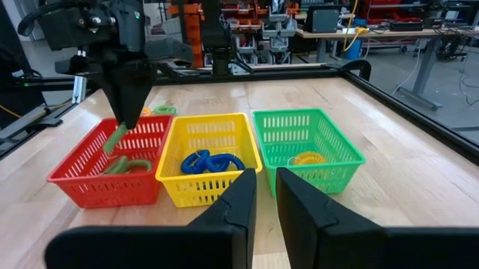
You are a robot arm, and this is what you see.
**Is the green basket at <295, 131> to the gripper's left or to its right?
(A) right
(B) left**
A

**From the tips of the fingers, how far forward along the approach axis is the yellow basket at <218, 133>?
(A) 0.552 m
(B) 0.262 m**
B

**Could you estimate how far the green basket at <295, 131> is from the camera?
(A) 0.390 m
(B) 0.226 m
(C) 0.076 m
(D) 0.131 m**
A

**What left-right shift would put the TCP in line with the yellow basket at <218, 133>?
(A) 0.047 m right
(B) 0.047 m left**
B

